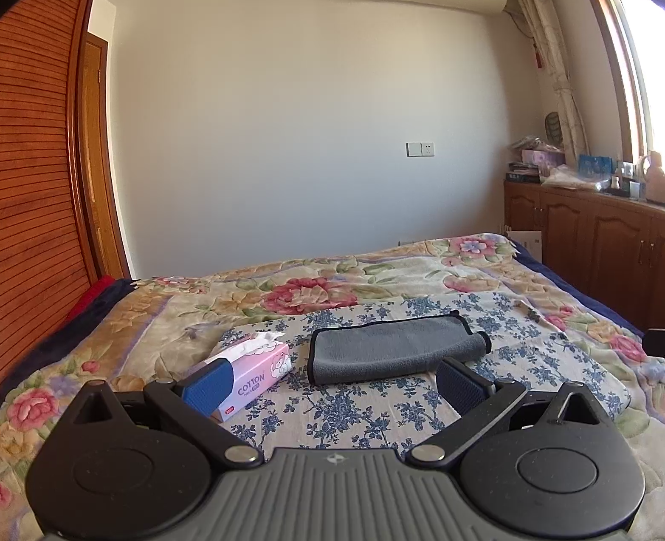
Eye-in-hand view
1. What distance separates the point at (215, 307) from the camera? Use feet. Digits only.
2.8
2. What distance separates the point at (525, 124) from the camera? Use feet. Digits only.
5.5
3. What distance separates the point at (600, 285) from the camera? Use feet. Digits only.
3.5
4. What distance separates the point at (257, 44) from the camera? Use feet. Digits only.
4.9
